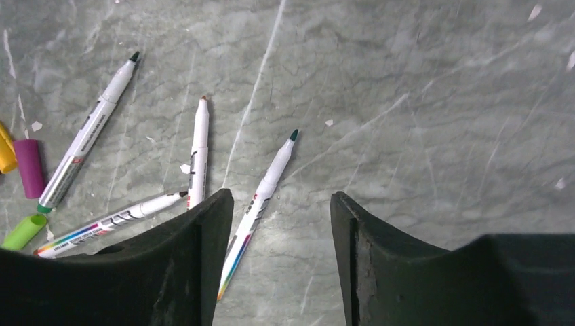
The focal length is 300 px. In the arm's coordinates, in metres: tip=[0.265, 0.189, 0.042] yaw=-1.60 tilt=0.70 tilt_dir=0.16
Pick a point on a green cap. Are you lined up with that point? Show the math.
Green cap: at (32, 223)
Spot straight below the gripper: (293, 180)
Error right in the image ≈ -0.188 m
Error up in the image ≈ -0.037 m
Image right, in the arm's axes = (cos(yaw), sin(yaw)) = (cos(-1.60), sin(-1.60)) = (-0.029, -1.000)
Image up, in the arm's axes = (-sin(yaw), cos(yaw)) = (1.000, -0.029)
Move = error right × image right + error up × image up = -0.188 × (-0.029, -1.000) + (-0.037) × (1.000, -0.029) = (-0.032, 0.189) m
New position = tip + move = (0.265, 0.189) + (-0.032, 0.189) = (0.233, 0.378) m
Length of the move = √((-0.032)² + 0.189²) = 0.192 m
Lined up (within 0.02 m)? 0.192 ≥ 0.02, so no
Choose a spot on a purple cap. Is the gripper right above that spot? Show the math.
Purple cap: at (26, 145)
Spot straight below the gripper: (293, 180)
Error right in the image ≈ -0.183 m
Error up in the image ≈ 0.020 m
Image right, in the arm's axes = (cos(yaw), sin(yaw)) = (cos(-1.60), sin(-1.60)) = (-0.029, -1.000)
Image up, in the arm's axes = (-sin(yaw), cos(yaw)) = (1.000, -0.029)
Move = error right × image right + error up × image up = -0.183 × (-0.029, -1.000) + 0.020 × (1.000, -0.029) = (0.025, 0.182) m
New position = tip + move = (0.265, 0.189) + (0.025, 0.182) = (0.290, 0.371) m
Length of the move = √(0.025² + 0.182²) = 0.184 m
Lined up (within 0.02 m)? 0.184 ≥ 0.02, so no
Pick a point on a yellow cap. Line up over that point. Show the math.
Yellow cap: at (9, 164)
Spot straight below the gripper: (293, 180)
Error right in the image ≈ -0.197 m
Error up in the image ≈ 0.007 m
Image right, in the arm's axes = (cos(yaw), sin(yaw)) = (cos(-1.60), sin(-1.60)) = (-0.029, -1.000)
Image up, in the arm's axes = (-sin(yaw), cos(yaw)) = (1.000, -0.029)
Move = error right × image right + error up × image up = -0.197 × (-0.029, -1.000) + 0.007 × (1.000, -0.029) = (0.013, 0.197) m
New position = tip + move = (0.265, 0.189) + (0.013, 0.197) = (0.278, 0.386) m
Length of the move = √(0.013² + 0.197²) = 0.197 m
Lined up to begin with (within 0.02 m)? 0.197 ≥ 0.02, so no
